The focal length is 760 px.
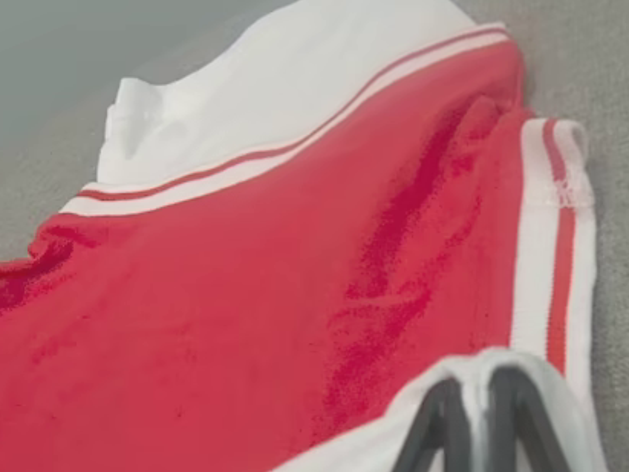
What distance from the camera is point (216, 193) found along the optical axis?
235 mm

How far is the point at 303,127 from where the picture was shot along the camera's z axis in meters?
0.229

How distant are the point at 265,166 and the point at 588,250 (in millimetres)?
111

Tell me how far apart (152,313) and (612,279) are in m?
0.130

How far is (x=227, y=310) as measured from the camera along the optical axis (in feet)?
0.646

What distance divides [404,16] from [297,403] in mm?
131

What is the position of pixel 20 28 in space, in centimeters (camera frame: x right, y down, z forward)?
(-27.3, -19.3, 81.4)

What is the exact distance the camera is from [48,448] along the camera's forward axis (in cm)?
21.1

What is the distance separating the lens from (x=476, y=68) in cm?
18.7

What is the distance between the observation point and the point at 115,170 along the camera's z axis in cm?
28.2

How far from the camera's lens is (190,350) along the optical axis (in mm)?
197

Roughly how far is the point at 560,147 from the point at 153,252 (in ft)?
0.420

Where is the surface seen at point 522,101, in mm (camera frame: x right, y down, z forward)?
(51, -33, 185)

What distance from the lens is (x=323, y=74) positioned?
0.798ft

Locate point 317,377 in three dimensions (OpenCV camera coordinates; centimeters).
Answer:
(0.0, 3.0, 15.8)

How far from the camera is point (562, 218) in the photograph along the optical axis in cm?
14.7
